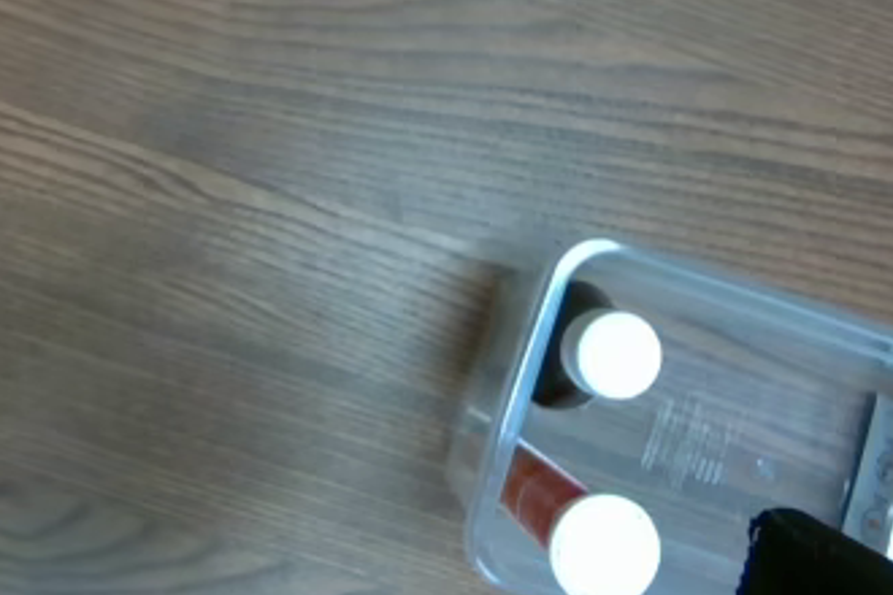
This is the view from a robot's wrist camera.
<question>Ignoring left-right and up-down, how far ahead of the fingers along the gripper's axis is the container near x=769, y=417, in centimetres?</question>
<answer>26.6</answer>
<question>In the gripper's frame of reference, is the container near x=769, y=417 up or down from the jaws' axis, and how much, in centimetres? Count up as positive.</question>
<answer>-19.3</answer>
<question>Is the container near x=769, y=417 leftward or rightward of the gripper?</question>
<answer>right</answer>
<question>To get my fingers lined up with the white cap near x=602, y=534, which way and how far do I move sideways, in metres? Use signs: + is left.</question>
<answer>-0.086</answer>
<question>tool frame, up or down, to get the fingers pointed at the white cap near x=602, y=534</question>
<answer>down</answer>
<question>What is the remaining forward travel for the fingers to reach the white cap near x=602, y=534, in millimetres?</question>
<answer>128</answer>
